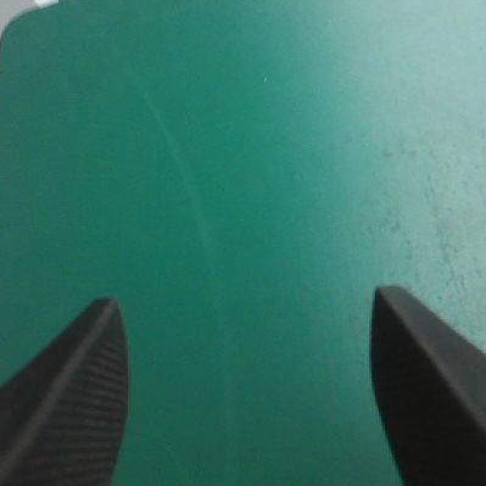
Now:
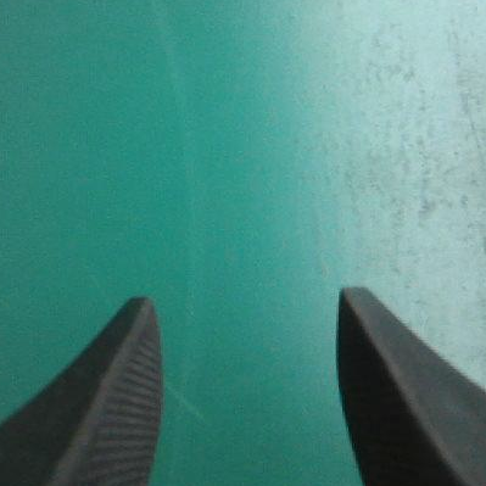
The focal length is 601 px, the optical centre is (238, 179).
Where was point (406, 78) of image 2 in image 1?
[393, 230]
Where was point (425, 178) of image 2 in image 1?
hidden
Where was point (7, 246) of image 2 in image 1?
hidden
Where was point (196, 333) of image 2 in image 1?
[236, 466]
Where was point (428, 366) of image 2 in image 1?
on the gripper
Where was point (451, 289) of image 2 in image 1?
hidden
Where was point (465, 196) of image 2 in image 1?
hidden
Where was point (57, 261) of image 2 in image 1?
hidden
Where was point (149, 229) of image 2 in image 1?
[191, 374]
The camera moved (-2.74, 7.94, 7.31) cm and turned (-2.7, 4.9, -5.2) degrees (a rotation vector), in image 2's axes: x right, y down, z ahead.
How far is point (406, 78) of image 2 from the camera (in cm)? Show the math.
Match in image 1: (393, 230)
Lens distortion: small
Corrected for the turn = (393, 230) rotated by (2.7, -4.9, 5.2) degrees = (335, 212)
Disparity in y = 212 − 78 = 134 px
Pixels from centre = 212 − 179 = 33 px
Depth = (focal length × move down − pixels from centre × move ahead) ÷ disparity = (601 × 7.94 − 33 × 7.31) ÷ 134 = (4771.94 − 241.23) ÷ 134 = 4530.71 ÷ 134 = 33.8 cm
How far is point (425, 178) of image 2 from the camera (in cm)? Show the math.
Match in image 1: hidden, so can't triangulate
Depth by eye ≈ 31.5 cm
